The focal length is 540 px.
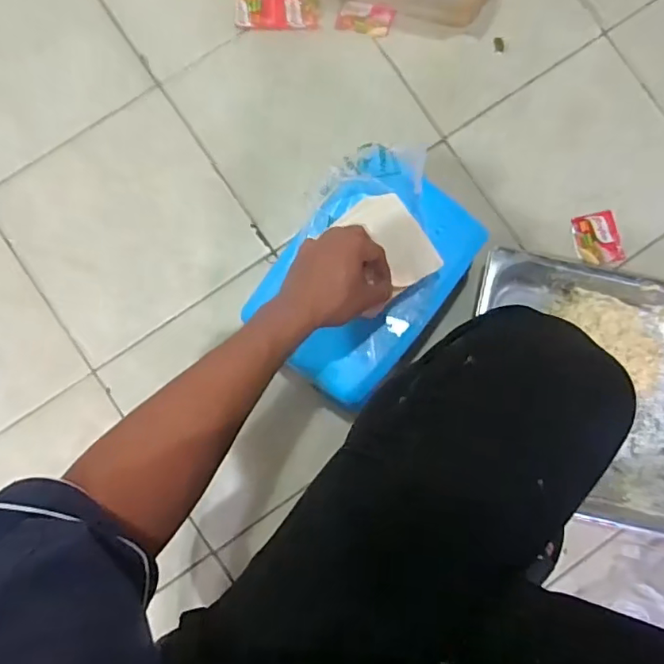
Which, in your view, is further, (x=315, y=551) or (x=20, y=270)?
(x=20, y=270)

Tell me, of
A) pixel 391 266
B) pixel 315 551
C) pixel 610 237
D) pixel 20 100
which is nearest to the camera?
pixel 315 551

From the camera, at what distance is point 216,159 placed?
2.632 ft

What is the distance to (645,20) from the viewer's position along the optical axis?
851 mm

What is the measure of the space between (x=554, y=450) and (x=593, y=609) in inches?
14.95

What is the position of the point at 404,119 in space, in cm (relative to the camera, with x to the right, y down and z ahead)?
(11.1, -31.5, 79.6)

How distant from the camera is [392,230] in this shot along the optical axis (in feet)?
1.90

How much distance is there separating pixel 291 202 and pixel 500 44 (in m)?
0.40

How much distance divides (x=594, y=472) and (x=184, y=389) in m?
0.30

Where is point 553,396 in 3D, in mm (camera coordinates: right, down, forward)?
(150, 44, 353)

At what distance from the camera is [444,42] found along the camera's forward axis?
31.86 inches

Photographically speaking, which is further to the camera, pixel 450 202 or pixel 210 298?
pixel 210 298

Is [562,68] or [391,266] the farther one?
[562,68]

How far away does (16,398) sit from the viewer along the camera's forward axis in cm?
82.5

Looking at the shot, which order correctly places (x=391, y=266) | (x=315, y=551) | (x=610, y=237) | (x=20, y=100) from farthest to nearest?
(x=20, y=100), (x=610, y=237), (x=391, y=266), (x=315, y=551)

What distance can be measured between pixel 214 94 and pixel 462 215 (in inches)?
16.76

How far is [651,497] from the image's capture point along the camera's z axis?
74.1 cm

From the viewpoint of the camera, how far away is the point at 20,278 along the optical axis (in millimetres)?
815

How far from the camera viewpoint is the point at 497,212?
2.559ft

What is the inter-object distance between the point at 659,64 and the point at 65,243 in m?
0.99

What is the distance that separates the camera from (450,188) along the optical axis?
79.0 centimetres

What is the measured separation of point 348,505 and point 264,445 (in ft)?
1.30

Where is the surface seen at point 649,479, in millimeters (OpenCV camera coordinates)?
(460, 213, 744)
